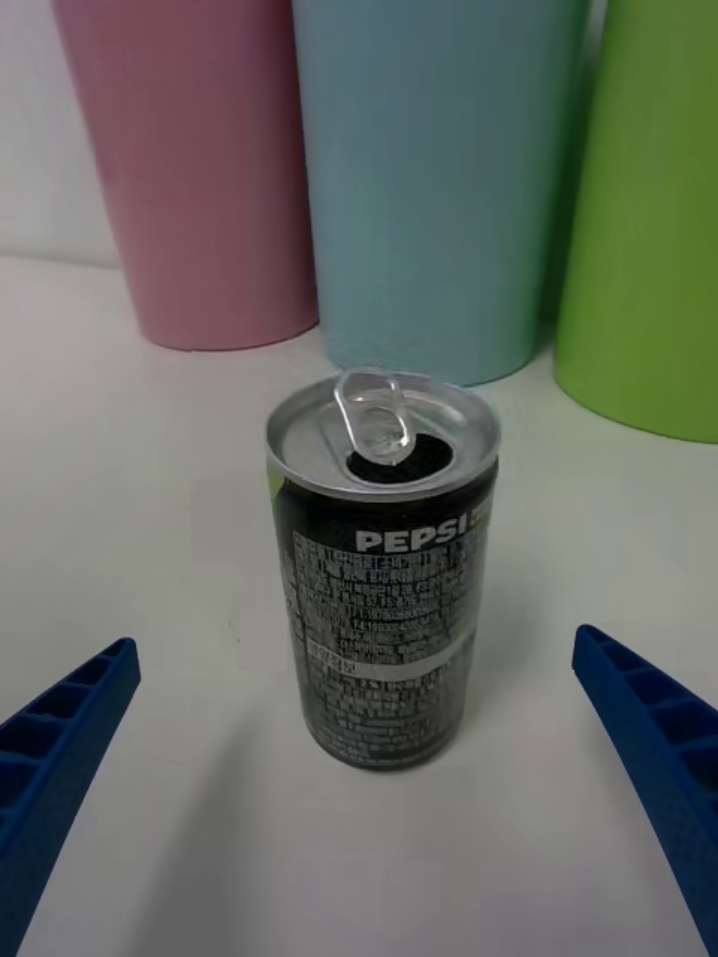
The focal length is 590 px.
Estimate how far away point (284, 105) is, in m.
0.352
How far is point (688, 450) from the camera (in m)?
0.302
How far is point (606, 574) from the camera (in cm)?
23.3
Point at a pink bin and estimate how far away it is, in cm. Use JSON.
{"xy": [195, 138], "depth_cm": 34.5}
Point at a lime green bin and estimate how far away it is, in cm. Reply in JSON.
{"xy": [639, 314], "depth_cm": 29.4}
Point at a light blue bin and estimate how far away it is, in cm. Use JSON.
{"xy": [434, 168], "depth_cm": 29.5}
